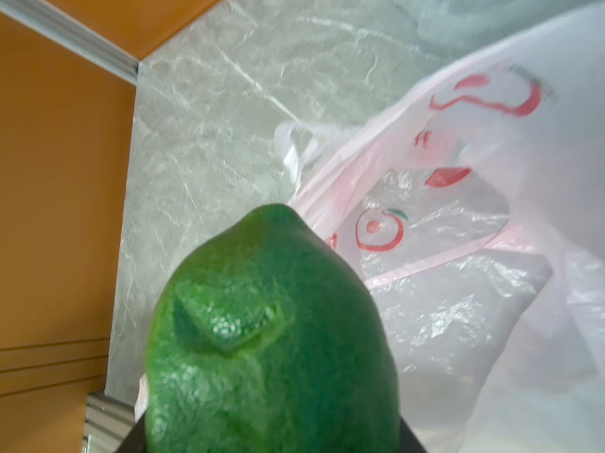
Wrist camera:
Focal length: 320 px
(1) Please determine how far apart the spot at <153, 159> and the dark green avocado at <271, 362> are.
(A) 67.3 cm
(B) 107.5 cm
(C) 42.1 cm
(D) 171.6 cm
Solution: A
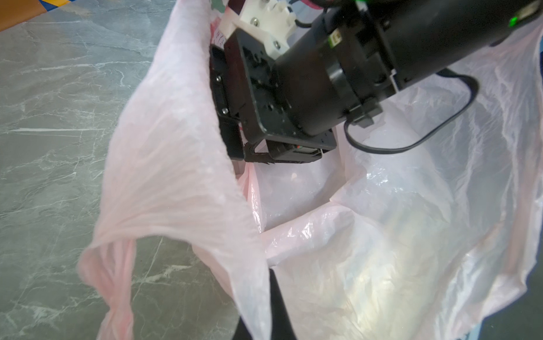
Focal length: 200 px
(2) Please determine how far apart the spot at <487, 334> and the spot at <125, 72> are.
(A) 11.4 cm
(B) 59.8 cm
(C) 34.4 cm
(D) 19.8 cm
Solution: B
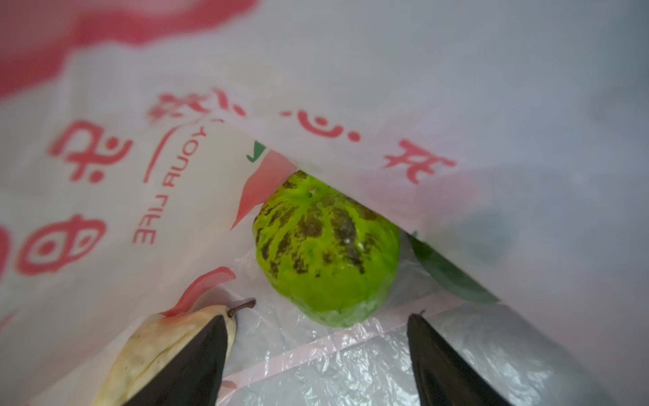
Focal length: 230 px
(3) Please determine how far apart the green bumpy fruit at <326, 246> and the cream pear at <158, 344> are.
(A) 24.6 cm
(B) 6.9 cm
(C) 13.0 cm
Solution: C
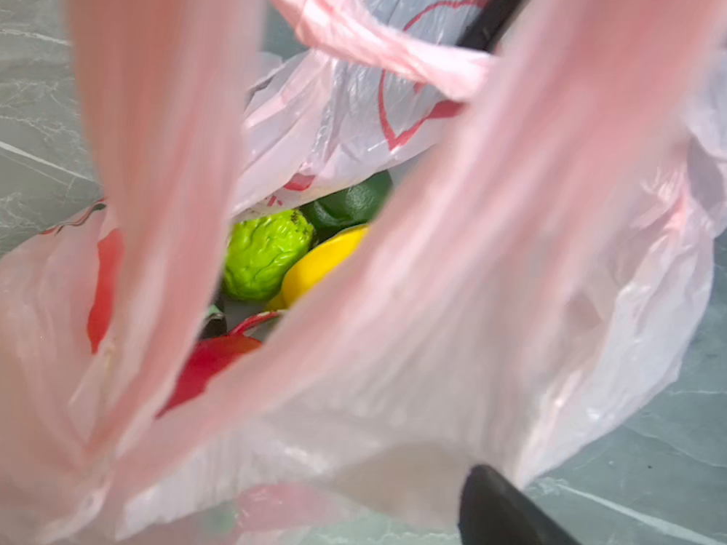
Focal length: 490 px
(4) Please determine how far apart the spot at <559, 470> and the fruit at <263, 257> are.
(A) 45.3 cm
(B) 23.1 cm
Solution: B
